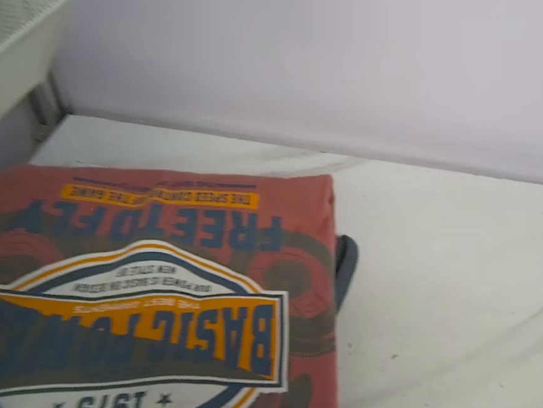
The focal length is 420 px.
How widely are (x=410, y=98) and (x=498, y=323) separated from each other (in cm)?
24.3

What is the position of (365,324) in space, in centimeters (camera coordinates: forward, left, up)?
(33.5, -7.7, -9.1)

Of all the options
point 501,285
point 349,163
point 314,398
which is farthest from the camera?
point 349,163

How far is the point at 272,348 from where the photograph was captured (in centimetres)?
27.3

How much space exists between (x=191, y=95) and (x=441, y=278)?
32.6 centimetres

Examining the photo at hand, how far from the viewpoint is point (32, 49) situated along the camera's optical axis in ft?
0.84

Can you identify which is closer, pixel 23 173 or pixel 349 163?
pixel 23 173

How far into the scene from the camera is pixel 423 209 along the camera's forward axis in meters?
0.42

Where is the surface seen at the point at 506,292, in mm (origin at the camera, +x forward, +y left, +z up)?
(348, -214, -76)

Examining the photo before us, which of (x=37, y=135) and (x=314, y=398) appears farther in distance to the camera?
(x=37, y=135)

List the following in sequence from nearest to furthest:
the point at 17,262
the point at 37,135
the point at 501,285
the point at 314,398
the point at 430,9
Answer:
the point at 314,398, the point at 17,262, the point at 501,285, the point at 430,9, the point at 37,135

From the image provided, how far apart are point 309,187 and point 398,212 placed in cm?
12.3

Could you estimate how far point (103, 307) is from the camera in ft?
0.95

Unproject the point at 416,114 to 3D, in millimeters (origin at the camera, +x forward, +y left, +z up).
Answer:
(459, -165, 95)

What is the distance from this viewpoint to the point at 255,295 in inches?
11.63

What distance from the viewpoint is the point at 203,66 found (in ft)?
1.58

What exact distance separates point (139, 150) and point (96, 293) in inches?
7.93

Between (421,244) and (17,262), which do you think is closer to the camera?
(17,262)

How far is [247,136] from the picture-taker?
0.53 metres

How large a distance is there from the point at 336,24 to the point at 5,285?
0.32 metres

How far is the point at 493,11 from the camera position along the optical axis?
369 millimetres

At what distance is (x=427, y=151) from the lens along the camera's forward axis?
48.6 cm

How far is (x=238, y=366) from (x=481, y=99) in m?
0.36
